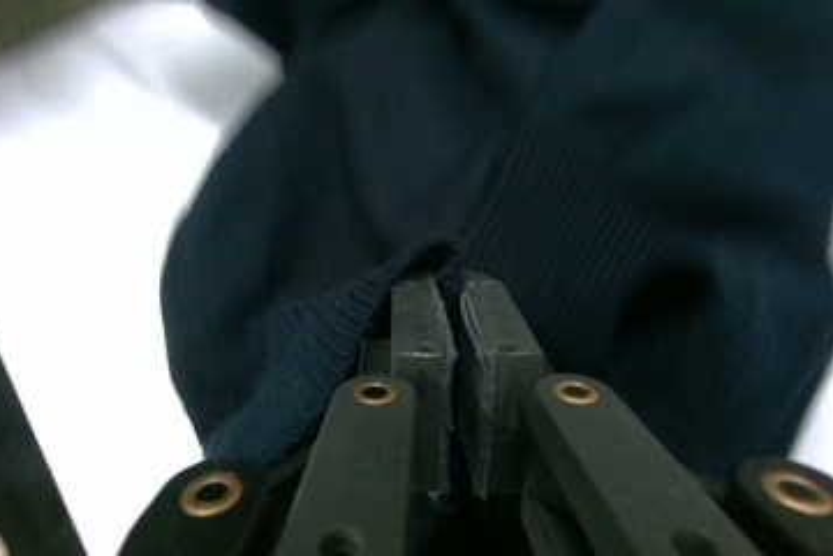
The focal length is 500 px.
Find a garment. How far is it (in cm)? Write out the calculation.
Pixel: (586, 149)
Edge pixels: (180, 226), (830, 239)
Size in pixels = sqrt((830 - 180)^2 + (239 - 226)^2) = 650 px
Actual size ≈ 24.2 cm
Depth = focal length * actual size / size in pixels = 500 * 24.2 / 650 = 18.6 cm
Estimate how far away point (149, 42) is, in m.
0.333
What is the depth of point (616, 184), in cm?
17.9
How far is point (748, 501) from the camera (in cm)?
5.5
